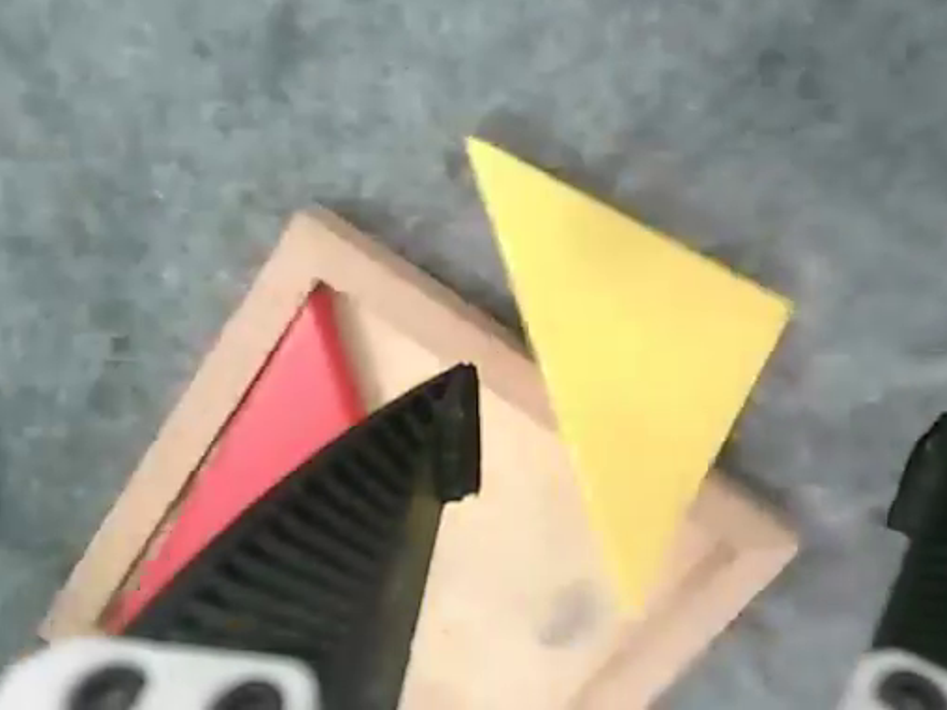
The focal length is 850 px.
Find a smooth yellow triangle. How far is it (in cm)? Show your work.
Pixel: (650, 337)
Edge pixels: (543, 377), (779, 297)
Size in pixels = √((779 − 543)² + (377 − 297)²) = 249 px
Real size ≈ 5.1 cm
Distance = focal length × real size / size in pixels = 850 × 5.1 / 249 = 17.4 cm
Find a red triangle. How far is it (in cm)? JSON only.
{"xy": [301, 402], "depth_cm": 18.6}
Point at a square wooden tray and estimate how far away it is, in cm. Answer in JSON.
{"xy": [522, 630], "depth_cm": 20.4}
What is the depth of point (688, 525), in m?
0.19
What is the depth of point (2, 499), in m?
0.20
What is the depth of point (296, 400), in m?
0.19
